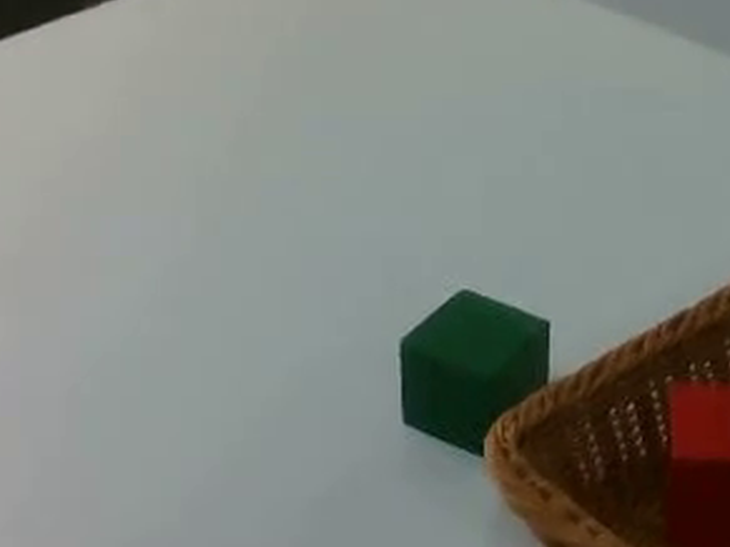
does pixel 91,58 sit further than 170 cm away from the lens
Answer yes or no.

No

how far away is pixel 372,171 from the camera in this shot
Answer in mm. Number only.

892

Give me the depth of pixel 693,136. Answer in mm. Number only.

909

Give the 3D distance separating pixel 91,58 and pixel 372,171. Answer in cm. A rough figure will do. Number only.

24

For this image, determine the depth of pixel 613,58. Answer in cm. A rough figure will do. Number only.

100

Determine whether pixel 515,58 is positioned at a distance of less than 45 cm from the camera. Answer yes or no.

No

